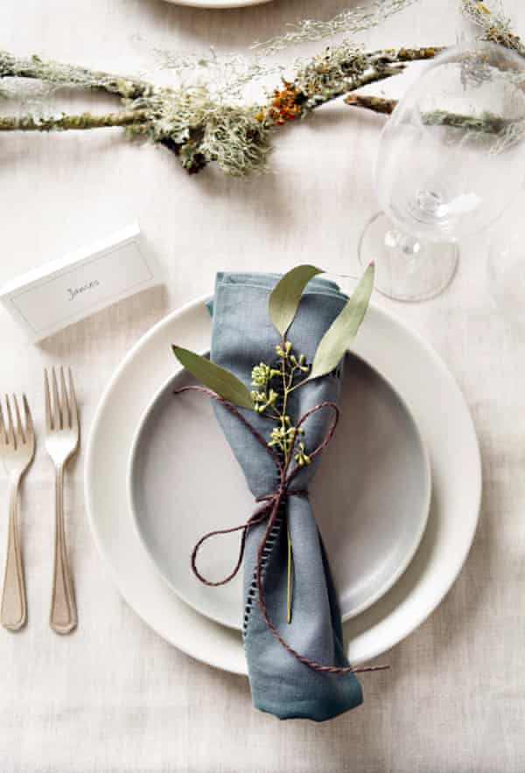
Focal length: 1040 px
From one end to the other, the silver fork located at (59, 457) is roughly 0.19 m.
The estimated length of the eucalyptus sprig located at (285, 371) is 0.23 m.
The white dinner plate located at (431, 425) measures 0.28 m across.
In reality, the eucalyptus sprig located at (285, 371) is 0.10 m wide.
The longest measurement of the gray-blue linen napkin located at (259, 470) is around 0.30 m.
